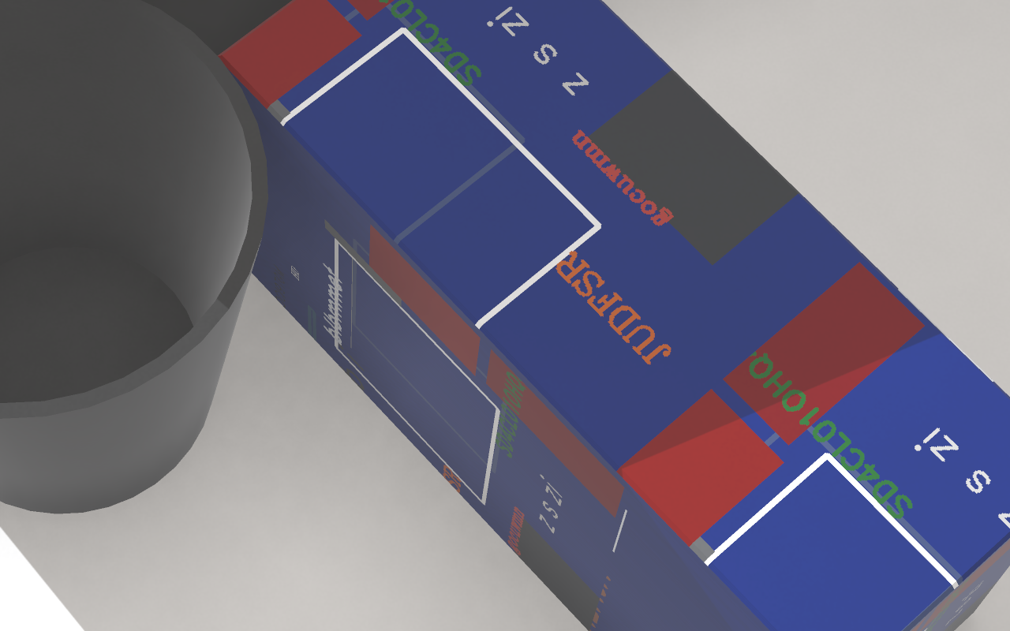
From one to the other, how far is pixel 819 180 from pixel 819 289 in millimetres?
117

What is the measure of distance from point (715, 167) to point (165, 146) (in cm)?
11.5

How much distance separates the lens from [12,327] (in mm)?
575

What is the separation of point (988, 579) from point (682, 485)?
0.08m

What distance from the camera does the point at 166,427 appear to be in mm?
522

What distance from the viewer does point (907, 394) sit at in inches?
19.10

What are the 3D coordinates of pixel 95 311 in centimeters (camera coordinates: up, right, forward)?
(0.1, -9.0, 57.7)

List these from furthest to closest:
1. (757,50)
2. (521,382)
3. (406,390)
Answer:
1. (757,50)
2. (406,390)
3. (521,382)

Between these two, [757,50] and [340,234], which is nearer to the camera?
[340,234]

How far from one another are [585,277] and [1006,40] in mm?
178

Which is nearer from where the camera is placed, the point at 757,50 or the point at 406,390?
the point at 406,390

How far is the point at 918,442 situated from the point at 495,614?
117mm

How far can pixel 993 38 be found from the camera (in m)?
0.62

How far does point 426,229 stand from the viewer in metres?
0.49

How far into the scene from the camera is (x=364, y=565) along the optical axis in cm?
56.2

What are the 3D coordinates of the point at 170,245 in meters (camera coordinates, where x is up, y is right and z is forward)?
(0.015, -0.072, 0.566)

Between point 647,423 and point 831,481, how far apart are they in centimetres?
3.5

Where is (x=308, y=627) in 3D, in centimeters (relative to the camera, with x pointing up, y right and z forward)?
(-6.6, -4.1, 55.6)

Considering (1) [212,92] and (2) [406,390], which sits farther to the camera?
(2) [406,390]

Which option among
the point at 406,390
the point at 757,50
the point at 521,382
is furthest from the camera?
the point at 757,50

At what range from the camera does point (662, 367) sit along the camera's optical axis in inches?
19.06

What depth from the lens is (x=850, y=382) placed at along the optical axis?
0.48m

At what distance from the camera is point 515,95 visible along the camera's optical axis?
0.51 m
